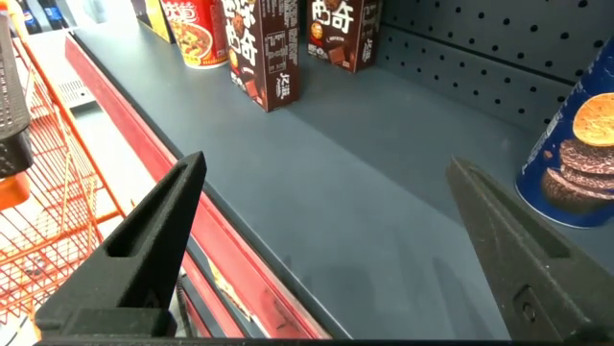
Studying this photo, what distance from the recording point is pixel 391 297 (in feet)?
0.705

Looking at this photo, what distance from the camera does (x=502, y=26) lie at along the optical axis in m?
0.316

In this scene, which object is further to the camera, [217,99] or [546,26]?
[217,99]

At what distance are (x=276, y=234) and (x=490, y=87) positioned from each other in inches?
11.01

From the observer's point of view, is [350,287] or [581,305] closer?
[581,305]

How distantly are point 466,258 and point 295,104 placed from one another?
23.6 centimetres

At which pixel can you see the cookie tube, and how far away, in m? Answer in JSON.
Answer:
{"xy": [578, 153], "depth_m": 0.226}

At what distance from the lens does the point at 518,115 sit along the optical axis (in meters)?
0.336

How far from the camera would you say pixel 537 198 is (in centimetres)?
26.1

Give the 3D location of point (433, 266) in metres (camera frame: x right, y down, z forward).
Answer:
(0.090, 0.071, 0.230)

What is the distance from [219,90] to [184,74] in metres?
0.069

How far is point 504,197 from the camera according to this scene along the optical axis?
0.314ft

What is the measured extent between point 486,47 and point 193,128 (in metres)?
0.321

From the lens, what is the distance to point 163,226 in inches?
3.34

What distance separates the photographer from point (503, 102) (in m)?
0.342

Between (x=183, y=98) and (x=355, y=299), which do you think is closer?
(x=355, y=299)

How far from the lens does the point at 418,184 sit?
0.282m

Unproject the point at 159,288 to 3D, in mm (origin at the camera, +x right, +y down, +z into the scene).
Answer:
(-39, 31, 83)
